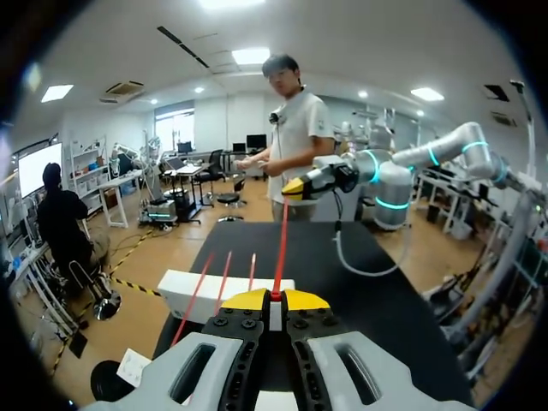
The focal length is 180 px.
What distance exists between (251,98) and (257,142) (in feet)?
4.28

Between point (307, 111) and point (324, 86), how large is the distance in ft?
13.03

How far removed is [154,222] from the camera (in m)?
2.27

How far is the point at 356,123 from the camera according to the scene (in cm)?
439.0

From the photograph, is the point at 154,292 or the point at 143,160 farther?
the point at 143,160

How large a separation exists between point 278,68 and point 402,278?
97.7 cm

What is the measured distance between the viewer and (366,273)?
0.49 m

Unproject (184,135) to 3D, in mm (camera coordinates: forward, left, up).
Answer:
(4741, 2902, 2361)

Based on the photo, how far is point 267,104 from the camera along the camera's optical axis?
14.124ft

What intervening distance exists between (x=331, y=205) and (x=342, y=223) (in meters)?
1.01

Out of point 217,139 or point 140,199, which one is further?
point 217,139

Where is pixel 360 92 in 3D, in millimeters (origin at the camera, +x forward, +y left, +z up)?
(3482, -2078, 3011)

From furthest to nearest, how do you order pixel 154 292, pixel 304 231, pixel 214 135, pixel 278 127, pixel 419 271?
pixel 214 135
pixel 419 271
pixel 154 292
pixel 278 127
pixel 304 231

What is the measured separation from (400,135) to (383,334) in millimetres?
5940

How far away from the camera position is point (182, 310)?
12.30 inches

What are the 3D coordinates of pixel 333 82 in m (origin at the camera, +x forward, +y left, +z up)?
(3.260, -1.273, 2.973)

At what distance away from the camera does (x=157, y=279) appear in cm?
134.4

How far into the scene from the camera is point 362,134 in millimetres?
2081

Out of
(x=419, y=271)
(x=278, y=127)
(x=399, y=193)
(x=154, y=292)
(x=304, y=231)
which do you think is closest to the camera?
(x=399, y=193)

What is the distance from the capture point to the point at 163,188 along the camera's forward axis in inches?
154.86

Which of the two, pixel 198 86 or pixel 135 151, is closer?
pixel 135 151

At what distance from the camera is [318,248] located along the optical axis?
63.0cm

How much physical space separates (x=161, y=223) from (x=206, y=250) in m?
2.20
